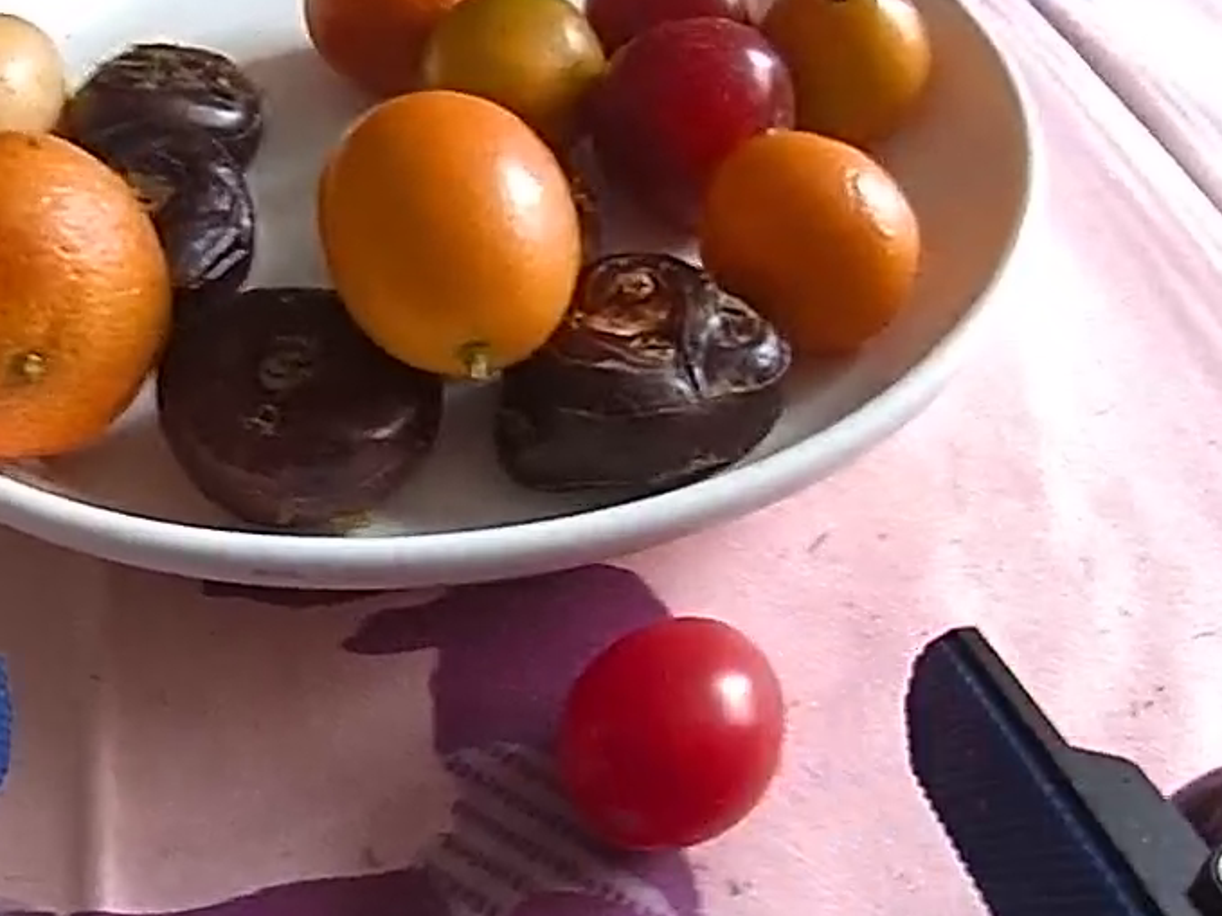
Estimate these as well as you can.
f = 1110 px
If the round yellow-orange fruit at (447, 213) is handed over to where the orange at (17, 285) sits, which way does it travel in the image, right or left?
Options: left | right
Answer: left
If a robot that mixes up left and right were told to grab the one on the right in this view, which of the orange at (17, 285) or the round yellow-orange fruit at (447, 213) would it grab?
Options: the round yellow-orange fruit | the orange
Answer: the orange
